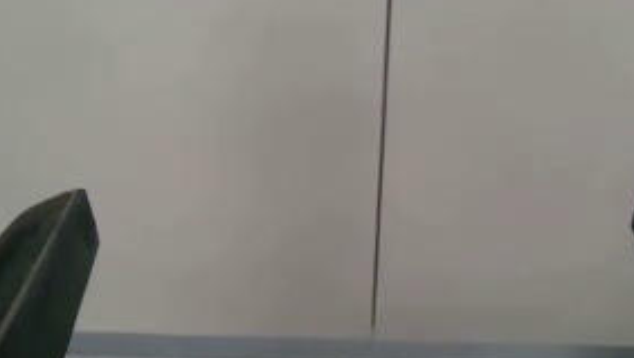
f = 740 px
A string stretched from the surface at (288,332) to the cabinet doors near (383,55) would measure 0.337 meters.
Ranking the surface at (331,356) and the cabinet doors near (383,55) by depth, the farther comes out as the surface at (331,356).
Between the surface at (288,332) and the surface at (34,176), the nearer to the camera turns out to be the surface at (34,176).
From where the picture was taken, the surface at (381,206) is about 0.653 meters away.
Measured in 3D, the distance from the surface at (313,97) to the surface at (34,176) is 0.263 meters.
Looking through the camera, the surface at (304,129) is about 0.607 meters away.
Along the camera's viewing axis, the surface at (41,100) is 0.600 meters out.
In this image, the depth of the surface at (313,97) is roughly 0.587 meters.
